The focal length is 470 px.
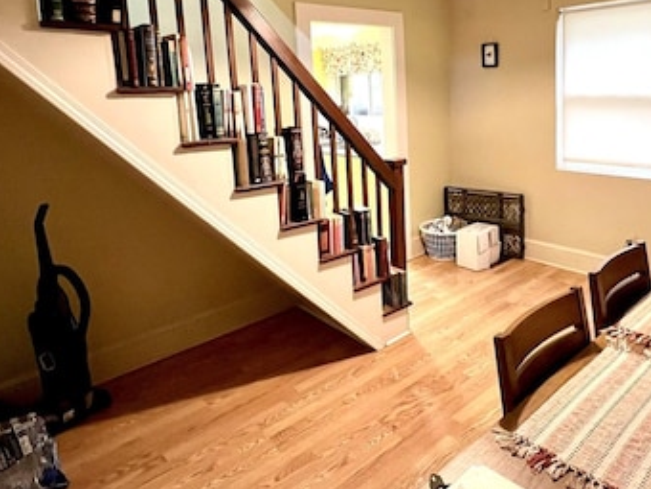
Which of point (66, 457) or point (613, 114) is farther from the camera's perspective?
point (613, 114)

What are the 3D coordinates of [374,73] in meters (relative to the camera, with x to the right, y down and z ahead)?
(0.46, -1.56, 4.09)

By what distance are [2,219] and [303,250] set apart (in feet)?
4.37

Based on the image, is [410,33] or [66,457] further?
[410,33]

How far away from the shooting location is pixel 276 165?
7.14 ft

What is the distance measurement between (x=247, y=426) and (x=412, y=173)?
228 centimetres

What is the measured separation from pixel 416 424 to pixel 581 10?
109 inches

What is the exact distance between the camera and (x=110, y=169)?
2.57 metres

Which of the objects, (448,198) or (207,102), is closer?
(207,102)

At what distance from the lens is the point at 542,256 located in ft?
11.6

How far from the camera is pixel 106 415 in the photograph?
2465 mm

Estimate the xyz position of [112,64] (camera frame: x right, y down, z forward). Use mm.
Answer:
(-731, -648, 1724)

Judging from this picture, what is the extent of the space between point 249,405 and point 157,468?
0.43 m

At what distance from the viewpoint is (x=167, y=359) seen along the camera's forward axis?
2.89 metres

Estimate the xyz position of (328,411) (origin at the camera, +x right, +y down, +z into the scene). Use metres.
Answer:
(0.04, 0.70, 2.27)

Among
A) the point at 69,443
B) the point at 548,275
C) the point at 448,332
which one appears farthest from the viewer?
the point at 548,275

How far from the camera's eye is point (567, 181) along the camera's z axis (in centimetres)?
320

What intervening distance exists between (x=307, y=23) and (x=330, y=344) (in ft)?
6.46

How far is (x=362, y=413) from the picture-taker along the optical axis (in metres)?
2.22

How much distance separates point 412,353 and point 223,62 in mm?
1913

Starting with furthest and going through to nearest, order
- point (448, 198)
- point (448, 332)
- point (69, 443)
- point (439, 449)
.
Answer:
1. point (448, 198)
2. point (448, 332)
3. point (69, 443)
4. point (439, 449)

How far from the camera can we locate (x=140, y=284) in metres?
2.79

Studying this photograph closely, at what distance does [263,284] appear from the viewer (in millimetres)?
3213
